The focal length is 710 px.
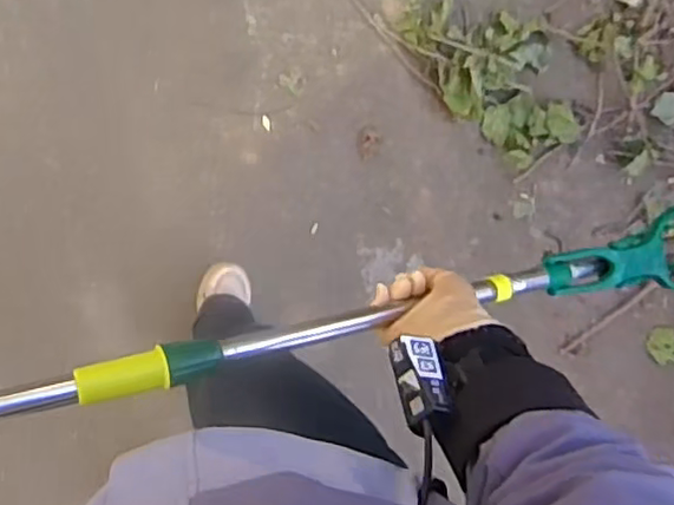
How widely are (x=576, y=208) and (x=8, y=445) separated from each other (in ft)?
4.116

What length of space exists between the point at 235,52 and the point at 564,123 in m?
0.685

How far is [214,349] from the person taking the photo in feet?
1.950

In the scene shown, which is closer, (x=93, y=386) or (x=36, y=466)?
(x=93, y=386)

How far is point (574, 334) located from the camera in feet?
5.231

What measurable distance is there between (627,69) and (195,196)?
915 millimetres

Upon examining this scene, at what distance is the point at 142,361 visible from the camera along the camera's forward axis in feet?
1.847

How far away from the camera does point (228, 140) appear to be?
56.35 inches

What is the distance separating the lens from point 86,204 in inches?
53.44

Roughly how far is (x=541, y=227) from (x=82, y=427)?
3.347ft

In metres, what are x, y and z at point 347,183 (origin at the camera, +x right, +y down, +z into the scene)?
(0.009, -0.141, 1.488)

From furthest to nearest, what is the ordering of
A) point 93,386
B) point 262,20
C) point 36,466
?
point 262,20, point 36,466, point 93,386

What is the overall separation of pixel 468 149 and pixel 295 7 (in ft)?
1.506

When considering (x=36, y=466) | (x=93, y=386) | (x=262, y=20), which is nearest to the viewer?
(x=93, y=386)

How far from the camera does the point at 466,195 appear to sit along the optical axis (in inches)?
61.37

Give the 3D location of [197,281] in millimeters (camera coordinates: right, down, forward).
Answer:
(-286, 58, 1410)

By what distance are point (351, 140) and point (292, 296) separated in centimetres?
34.3

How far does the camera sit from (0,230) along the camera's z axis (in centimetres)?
132.7

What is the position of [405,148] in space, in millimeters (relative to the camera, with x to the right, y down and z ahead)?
(126, -217, 1537)

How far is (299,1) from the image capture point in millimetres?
1484

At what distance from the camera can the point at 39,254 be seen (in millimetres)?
1342

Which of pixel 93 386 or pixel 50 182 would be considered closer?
pixel 93 386

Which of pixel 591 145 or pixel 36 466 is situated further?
pixel 591 145
